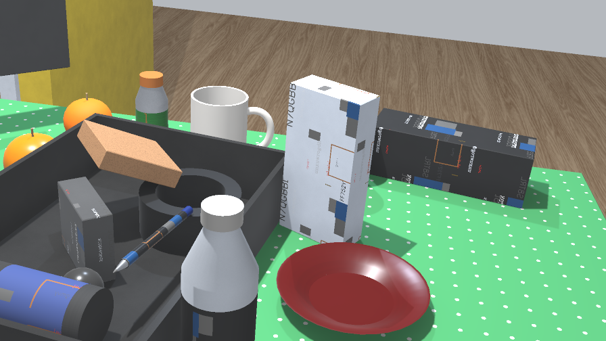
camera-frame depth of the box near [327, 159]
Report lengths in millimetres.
Roughly 735 mm from the viewpoint.
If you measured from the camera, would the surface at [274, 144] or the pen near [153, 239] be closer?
The pen near [153, 239] is closest.
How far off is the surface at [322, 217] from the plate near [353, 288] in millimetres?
Estimated: 97 mm.
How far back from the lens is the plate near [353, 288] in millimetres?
It's about 702 mm away.
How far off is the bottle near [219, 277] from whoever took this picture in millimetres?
484 mm from the camera.
